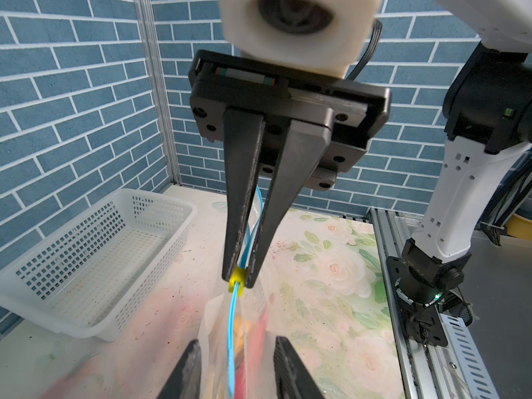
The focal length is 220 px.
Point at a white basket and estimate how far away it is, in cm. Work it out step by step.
Position in the image: (77, 284)
Edge pixels: (41, 326), (139, 190)
Size in the image = sqrt((139 - 41)^2 + (326 - 190)^2) = 168 px
True size ≈ 35.8 cm
Distance from the camera = focal length * true size / size in the image = 220 * 35.8 / 168 = 46.9 cm
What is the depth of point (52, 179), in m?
0.486
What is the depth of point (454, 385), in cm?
36.6
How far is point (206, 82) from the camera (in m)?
0.099
